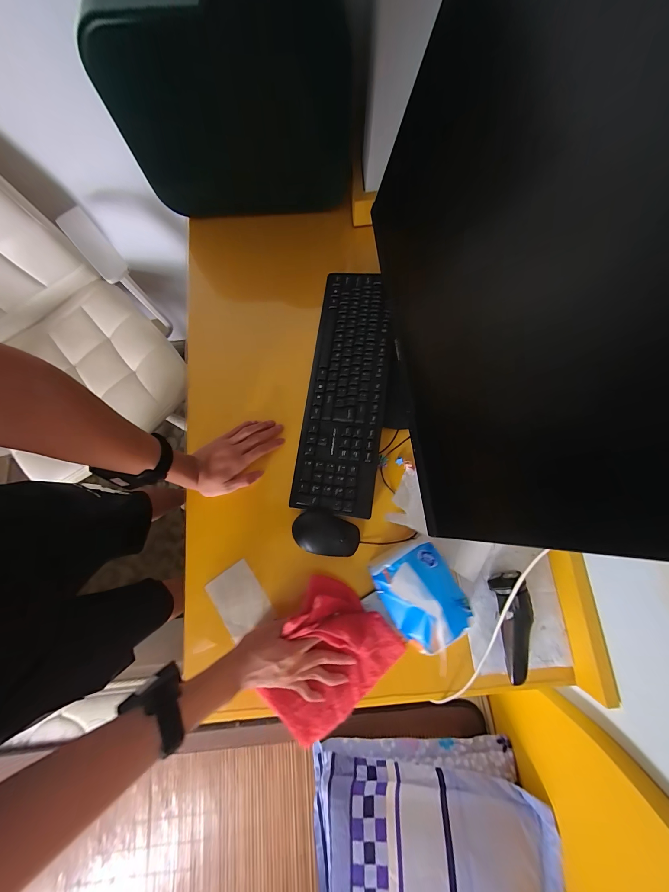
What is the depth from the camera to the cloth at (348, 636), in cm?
40.6
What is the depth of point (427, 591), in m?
0.379
